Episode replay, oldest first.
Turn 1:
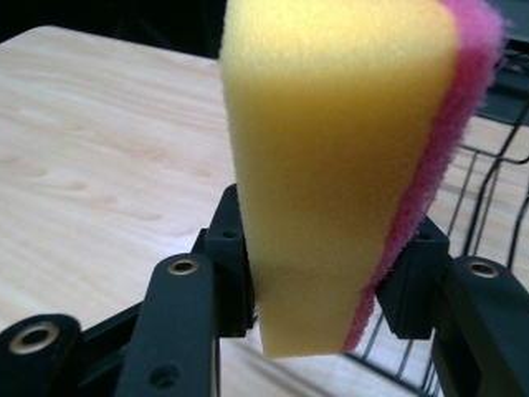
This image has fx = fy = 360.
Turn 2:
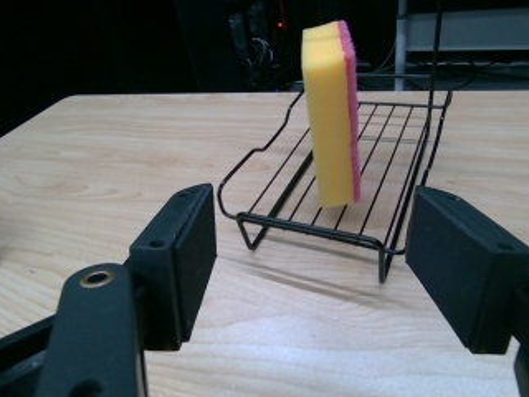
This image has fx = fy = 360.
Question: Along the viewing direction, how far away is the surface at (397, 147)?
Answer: The surface at (397, 147) appears at a camera distance of 35.8 cm.

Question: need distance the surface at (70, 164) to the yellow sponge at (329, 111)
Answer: distance from the surface at (70, 164) to the yellow sponge at (329, 111) is roughly 40.5 cm

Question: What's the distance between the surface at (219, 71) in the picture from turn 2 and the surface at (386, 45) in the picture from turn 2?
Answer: A straight line from the surface at (219, 71) in the picture from turn 2 to the surface at (386, 45) in the picture from turn 2 would be 87.6 cm long.

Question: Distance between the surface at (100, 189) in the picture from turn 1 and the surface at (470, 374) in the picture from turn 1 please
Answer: The 3D distance between the surface at (100, 189) in the picture from turn 1 and the surface at (470, 374) in the picture from turn 1 comes to 32.0 cm.

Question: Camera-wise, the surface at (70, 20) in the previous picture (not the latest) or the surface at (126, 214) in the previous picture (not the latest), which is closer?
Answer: Between the surface at (70, 20) in the previous picture (not the latest) and the surface at (126, 214) in the previous picture (not the latest), the one closer to the camera is the surface at (126, 214) in the previous picture (not the latest).

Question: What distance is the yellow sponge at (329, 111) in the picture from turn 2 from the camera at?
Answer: Seen from the camera, the yellow sponge at (329, 111) in the picture from turn 2 lies at a depth of 21.5 cm.

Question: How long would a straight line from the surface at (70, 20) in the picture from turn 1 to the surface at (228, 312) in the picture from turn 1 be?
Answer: The actual distance between the surface at (70, 20) in the picture from turn 1 and the surface at (228, 312) in the picture from turn 1 is close to 144.4 cm.

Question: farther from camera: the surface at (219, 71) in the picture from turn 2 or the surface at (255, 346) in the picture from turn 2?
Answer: When the surface at (219, 71) in the picture from turn 2 and the surface at (255, 346) in the picture from turn 2 are compared by camera distance, the farther is the surface at (219, 71) in the picture from turn 2.

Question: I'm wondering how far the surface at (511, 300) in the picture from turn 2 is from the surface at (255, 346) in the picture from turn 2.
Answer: Going straight from the surface at (255, 346) in the picture from turn 2 to the surface at (511, 300) in the picture from turn 2 covers 19.1 cm.

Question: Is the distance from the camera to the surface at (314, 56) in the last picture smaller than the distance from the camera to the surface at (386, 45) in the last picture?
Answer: Yes

